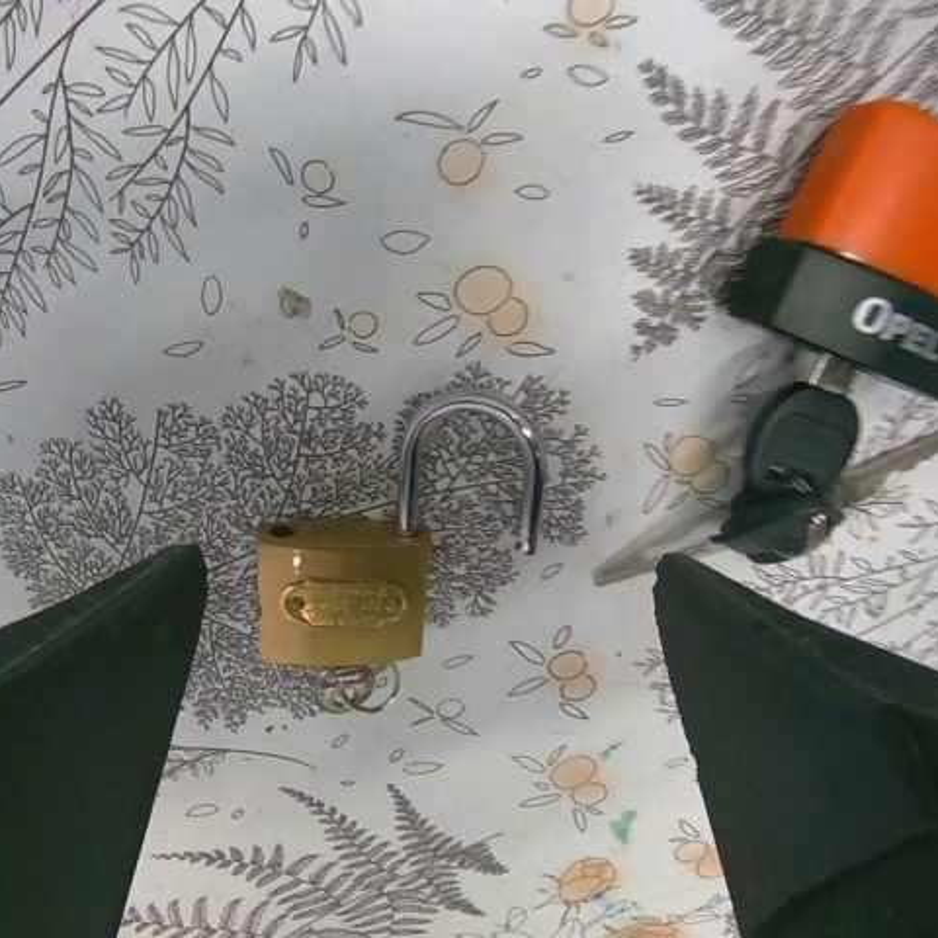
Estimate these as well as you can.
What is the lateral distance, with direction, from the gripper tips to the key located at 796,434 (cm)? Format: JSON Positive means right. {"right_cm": 7.2}
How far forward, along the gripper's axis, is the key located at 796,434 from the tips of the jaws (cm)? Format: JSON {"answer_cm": 2.1}
